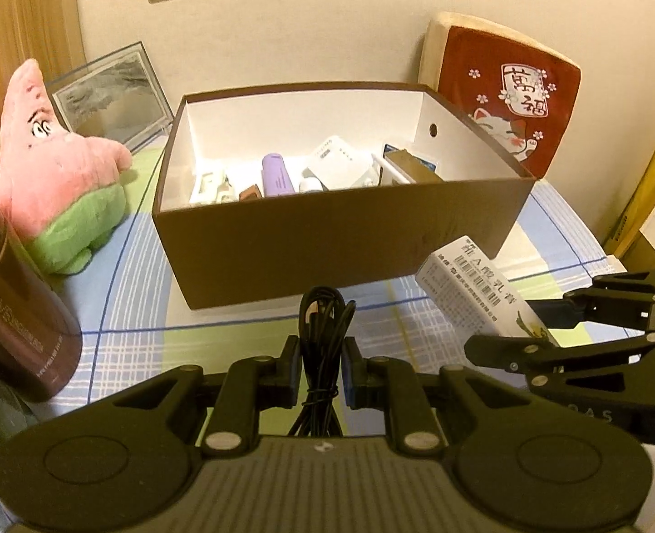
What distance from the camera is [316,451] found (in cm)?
5.8

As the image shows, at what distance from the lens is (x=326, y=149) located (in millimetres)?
414

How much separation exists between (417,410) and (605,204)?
1.577 meters

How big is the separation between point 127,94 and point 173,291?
373 millimetres

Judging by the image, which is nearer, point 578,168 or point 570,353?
point 570,353

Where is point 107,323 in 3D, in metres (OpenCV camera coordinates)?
(-0.217, 0.057, 0.280)

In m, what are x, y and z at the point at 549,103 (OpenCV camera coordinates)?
(0.346, -0.250, 0.397)

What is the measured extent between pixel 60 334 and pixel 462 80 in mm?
573

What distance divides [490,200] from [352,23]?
0.458 metres

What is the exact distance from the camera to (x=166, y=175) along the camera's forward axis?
0.861 feet

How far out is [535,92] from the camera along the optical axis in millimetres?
391

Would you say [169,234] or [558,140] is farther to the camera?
[558,140]

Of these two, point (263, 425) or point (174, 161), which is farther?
point (174, 161)

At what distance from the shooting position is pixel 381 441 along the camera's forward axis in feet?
0.200

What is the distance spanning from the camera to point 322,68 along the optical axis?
56.7cm

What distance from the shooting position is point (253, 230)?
0.244 metres

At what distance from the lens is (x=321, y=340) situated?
0.147 metres

